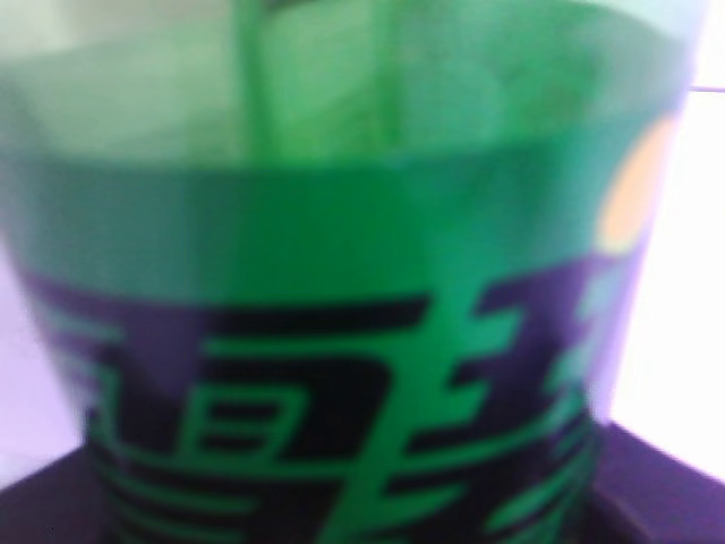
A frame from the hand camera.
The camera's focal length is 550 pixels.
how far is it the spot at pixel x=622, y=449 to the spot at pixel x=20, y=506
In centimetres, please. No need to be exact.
7 cm
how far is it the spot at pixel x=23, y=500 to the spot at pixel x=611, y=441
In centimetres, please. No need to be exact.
7 cm
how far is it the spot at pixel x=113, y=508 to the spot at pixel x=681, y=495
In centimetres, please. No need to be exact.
6 cm
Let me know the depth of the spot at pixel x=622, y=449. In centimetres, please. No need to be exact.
7 cm
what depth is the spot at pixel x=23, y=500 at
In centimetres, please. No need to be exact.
6 cm
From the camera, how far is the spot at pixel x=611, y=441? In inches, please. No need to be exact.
3 in
